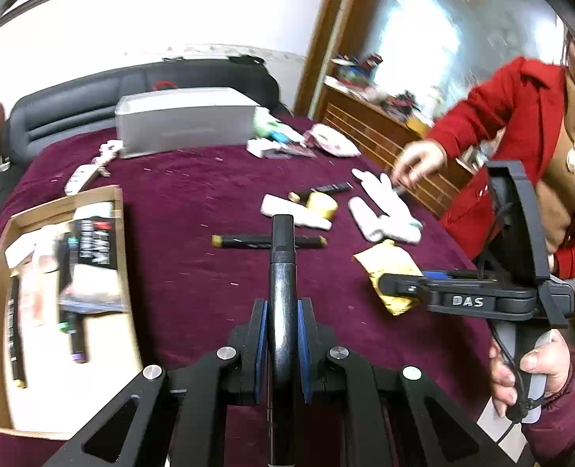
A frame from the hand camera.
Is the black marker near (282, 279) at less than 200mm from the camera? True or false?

True.

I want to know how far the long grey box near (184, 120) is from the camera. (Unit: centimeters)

39.3cm.

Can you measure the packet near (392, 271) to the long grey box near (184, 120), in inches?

16.8in.

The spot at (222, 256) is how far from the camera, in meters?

0.279m.

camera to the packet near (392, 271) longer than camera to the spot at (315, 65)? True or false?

False.

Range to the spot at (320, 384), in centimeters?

6.3cm.

